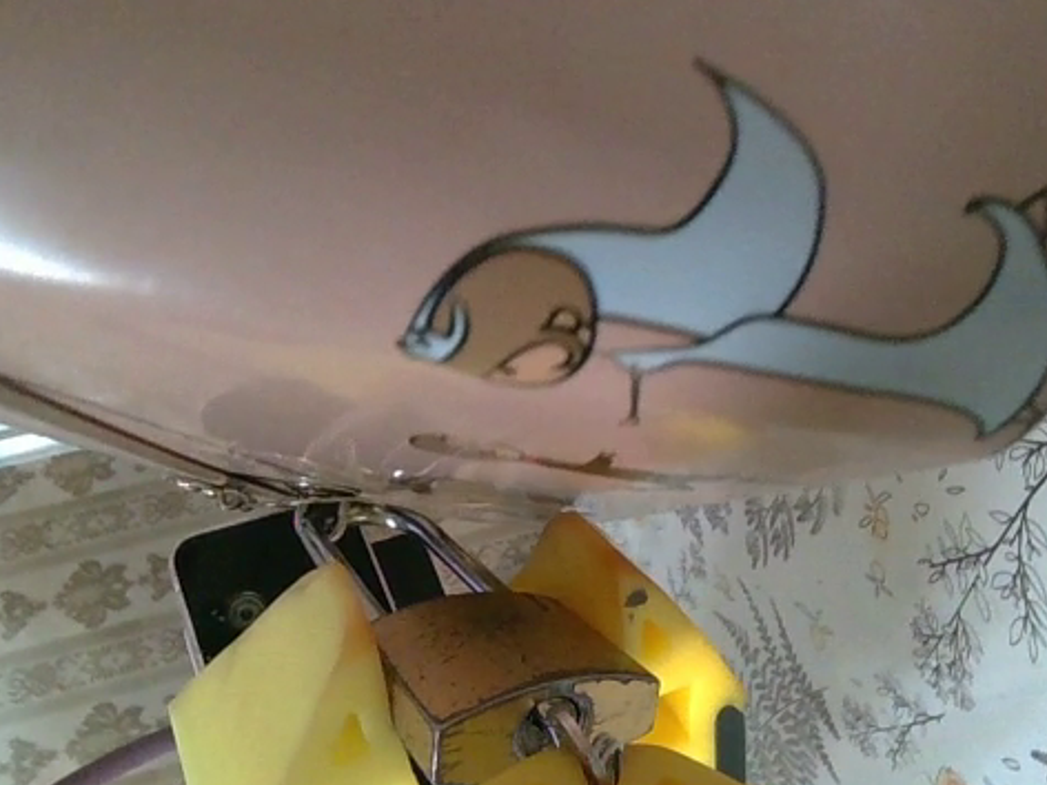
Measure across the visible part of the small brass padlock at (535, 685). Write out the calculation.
Physical size: about 3.3 cm
Endpoints: (384, 679), (657, 690)
Size in pixels = sqrt((657 - 384)^2 + (690 - 679)^2) = 273 px
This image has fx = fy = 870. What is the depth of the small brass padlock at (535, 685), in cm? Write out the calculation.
Distance = focal length * physical size / size in pixels = 870 * 3.3 / 273 = 10.5 cm
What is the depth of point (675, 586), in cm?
40.5
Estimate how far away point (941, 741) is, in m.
0.204
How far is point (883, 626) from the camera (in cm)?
21.8
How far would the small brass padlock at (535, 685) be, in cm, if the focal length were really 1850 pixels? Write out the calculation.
Distance = focal length * physical size / size in pixels = 1850 * 3.3 / 273 = 22.4 cm
